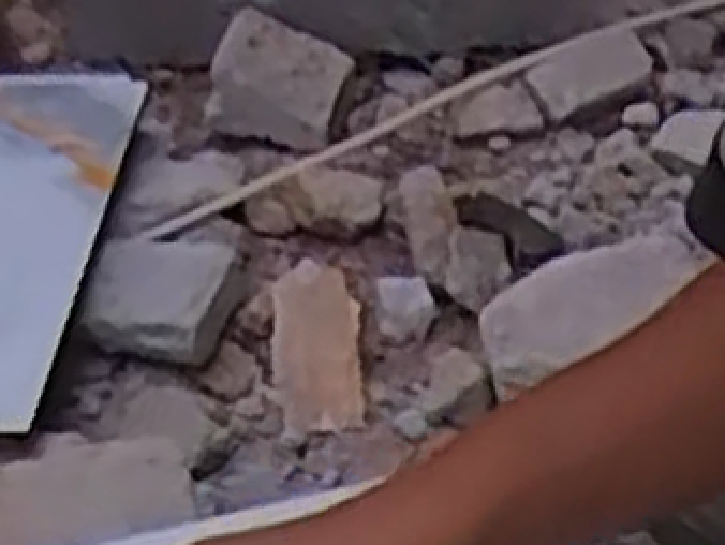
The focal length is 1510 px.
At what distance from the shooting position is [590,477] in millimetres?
502

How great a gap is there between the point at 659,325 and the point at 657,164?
68.7 cm

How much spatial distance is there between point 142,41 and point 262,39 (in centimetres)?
10.6

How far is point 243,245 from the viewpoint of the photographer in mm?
1145

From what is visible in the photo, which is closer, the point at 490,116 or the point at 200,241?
the point at 200,241

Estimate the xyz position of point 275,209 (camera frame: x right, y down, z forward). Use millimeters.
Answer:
(-65, -48, 1162)

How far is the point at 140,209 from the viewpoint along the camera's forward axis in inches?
43.78

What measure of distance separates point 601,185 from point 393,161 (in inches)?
6.82

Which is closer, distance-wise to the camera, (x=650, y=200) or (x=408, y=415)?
(x=408, y=415)

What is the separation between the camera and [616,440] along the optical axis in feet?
1.641

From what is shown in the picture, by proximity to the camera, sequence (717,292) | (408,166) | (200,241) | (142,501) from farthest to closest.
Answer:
(408,166) → (200,241) → (142,501) → (717,292)

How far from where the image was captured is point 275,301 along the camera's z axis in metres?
1.071

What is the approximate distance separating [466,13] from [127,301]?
38.8 centimetres

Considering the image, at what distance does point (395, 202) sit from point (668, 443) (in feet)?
2.209

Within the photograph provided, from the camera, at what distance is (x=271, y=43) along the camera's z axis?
49.36 inches

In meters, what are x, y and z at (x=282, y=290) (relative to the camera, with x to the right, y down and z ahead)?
(-0.056, 0.013, 1.075)

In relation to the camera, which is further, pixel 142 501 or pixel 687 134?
pixel 687 134

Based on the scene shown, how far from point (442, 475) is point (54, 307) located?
55.8 centimetres

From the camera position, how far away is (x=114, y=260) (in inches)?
41.89

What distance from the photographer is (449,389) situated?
0.993m

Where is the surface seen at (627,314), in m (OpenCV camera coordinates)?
(0.172, 0.027, 0.967)

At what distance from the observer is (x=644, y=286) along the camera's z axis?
97.5cm

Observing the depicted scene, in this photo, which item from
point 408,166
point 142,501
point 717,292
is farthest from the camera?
point 408,166
